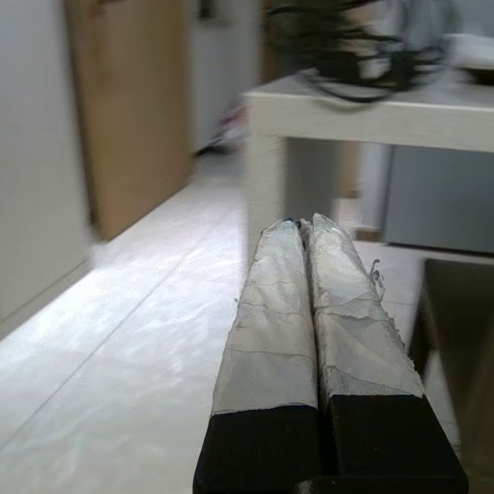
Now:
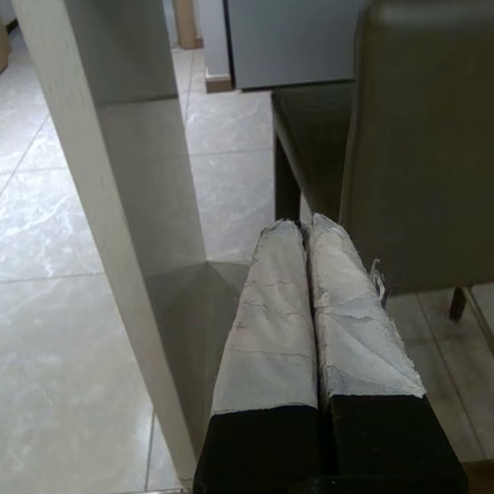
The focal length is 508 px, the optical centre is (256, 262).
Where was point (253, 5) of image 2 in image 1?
[413, 173]
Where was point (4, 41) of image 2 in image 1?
[187, 165]
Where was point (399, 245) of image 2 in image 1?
out of view
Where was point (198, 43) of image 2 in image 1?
[353, 195]
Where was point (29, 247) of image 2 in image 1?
[165, 341]
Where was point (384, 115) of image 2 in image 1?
out of view
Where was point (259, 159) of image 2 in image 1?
[392, 311]
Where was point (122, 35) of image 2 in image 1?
[311, 194]
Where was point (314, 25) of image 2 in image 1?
[469, 199]
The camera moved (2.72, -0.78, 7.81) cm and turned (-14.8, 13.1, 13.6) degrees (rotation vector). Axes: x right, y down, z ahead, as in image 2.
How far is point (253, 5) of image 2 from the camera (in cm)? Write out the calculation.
Match in image 1: (413, 173)
Lens distortion: small
Corrected for the turn = (413, 173) rotated by (14.8, -13.1, -13.6) degrees = (259, 12)
Disparity in y = 12 − 5 = 7 px, too small to triangulate
Estimated depth ≈ 202.2 cm
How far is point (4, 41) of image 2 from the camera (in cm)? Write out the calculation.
Match in image 1: (187, 165)
Lens distortion: small
Corrected for the turn = (187, 165) rotated by (14.8, -13.1, -13.6) degrees = (9, 45)
Disparity in x = 9 − 4 = 5 px, too small to triangulate
Estimated depth ≈ 269.3 cm
